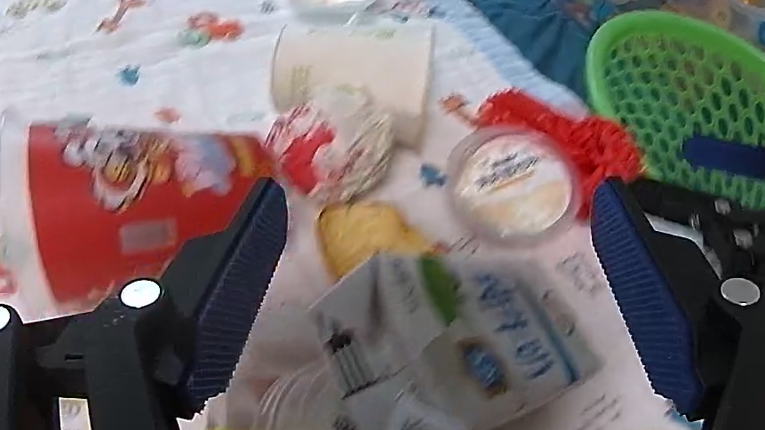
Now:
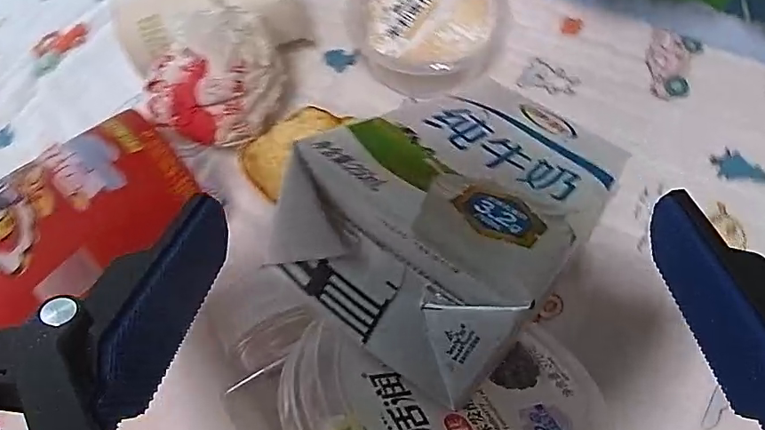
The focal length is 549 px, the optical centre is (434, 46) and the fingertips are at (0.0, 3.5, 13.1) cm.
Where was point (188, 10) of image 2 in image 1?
[338, 82]
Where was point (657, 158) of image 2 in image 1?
[625, 377]
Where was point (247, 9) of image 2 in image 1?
[385, 109]
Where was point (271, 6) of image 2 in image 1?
[404, 117]
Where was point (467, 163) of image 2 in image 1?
[481, 320]
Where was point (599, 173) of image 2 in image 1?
[569, 370]
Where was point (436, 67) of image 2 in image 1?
[497, 231]
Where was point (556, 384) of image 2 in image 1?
out of view
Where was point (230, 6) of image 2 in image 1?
[373, 101]
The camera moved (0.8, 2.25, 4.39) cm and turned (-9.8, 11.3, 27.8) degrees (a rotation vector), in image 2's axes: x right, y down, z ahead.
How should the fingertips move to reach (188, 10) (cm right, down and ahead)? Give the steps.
In image 1: (338, 82)
Lens distortion: too large to triangulate
Depth ≈ 22.1 cm
Right of the camera ≈ -10.7 cm
Down from the camera ≈ -1.6 cm
Offset = (right, down, depth) − fingertips = (-10.7, -1.6, 22.1) − (0.0, 3.5, 13.1) = (-10.7, -5.1, 9.0) cm
Between the fingers? no
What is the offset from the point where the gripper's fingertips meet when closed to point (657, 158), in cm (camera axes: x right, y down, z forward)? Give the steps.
In image 1: (625, 377)
Lens distortion: too large to triangulate
Depth ≈ 21.8 cm
Right of the camera ≈ 9.5 cm
Down from the camera ≈ 4.8 cm
Offset = (right, down, depth) − fingertips = (9.5, 4.8, 21.8) − (0.0, 3.5, 13.1) = (9.5, 1.3, 8.7) cm
Between the fingers? no
